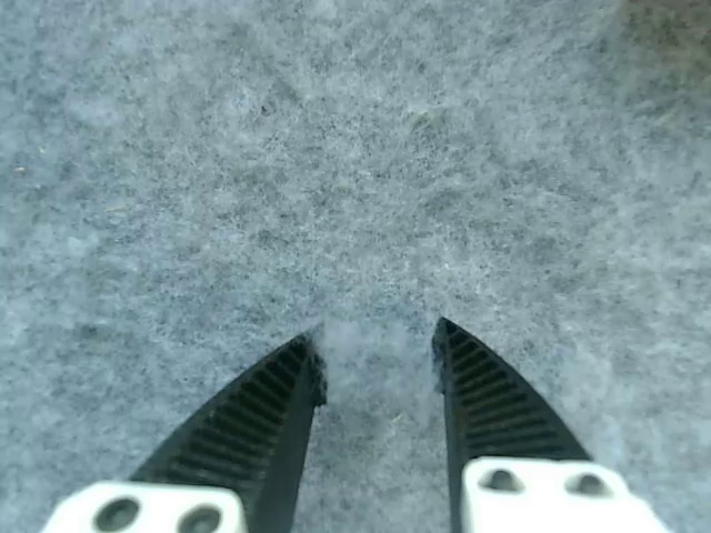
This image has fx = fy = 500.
[request] depth of the fuzzy grey table @ (334, 133)
[reply] 5.3 in
[request] dist the spot at (432, 185) to the spot at (492, 512)?
[reply] 3.3 in
[request] What distance separates the spot at (188, 36) from the camera?
[reply] 5.4 in
[request] Of the spot at (492, 512) and the spot at (700, 124), which has the smaller depth?
[reply] the spot at (492, 512)
[request] Estimate depth: the spot at (67, 239).
[reply] 5.4 in
[request] What's the depth to the spot at (621, 183)?
[reply] 5.1 in
[request] Let me know the depth of the spot at (310, 461).
[reply] 5.2 in
[request] What's the camera's distance to the spot at (432, 185)?
[reply] 5.2 in
